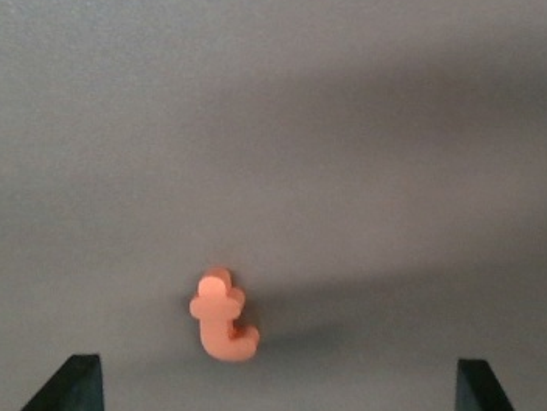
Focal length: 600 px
From where this photo was taken, how far away is point (205,33) (centimetres)?
=> Approx. 18.1cm.
Depth of point (66,111) from the viewer (centimetres)?
=> Approx. 19.3cm.
How much distance separates the camera from point (401,109) (centimetres)?
=> Approx. 18.1cm.
camera to point (224,35) longer than camera to point (3,355)?
=> No.
What's the camera's distance to point (240,231) (centimetres)?
=> Approx. 19.9cm.
